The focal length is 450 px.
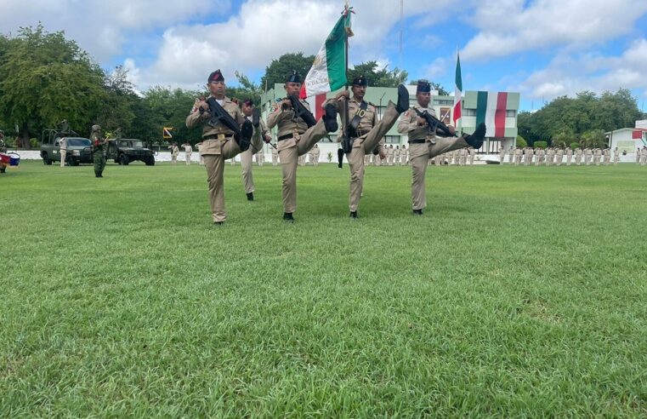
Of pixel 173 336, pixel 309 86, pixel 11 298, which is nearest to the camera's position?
pixel 173 336

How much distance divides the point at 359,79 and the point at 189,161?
1116 inches

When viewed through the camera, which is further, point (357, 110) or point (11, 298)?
point (357, 110)

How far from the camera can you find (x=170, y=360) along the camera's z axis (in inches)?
87.9

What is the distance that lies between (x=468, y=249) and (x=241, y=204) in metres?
4.80

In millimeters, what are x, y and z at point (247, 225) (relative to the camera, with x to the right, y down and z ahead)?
(-1031, 214, 6172)

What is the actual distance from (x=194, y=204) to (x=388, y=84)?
6116cm

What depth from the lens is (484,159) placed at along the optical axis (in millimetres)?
44250

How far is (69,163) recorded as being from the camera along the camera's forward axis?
26.6 m

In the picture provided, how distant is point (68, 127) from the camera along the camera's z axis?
34.0 meters

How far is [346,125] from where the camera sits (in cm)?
698

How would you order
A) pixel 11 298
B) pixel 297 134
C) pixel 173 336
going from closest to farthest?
1. pixel 173 336
2. pixel 11 298
3. pixel 297 134

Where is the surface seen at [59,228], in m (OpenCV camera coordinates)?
(-3.32, 0.24, 5.71)

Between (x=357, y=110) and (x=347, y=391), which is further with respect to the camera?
(x=357, y=110)

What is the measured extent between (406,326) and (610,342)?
1.08m

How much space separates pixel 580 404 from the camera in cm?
190

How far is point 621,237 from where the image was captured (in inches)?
211

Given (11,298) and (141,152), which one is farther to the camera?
(141,152)

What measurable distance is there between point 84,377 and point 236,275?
165 centimetres

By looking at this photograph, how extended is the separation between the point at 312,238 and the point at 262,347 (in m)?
2.86

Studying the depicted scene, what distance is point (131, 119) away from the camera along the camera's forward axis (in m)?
46.2

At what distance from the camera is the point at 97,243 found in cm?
481

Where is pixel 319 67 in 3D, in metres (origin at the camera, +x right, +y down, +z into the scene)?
(-0.07, -2.44, 7.81)
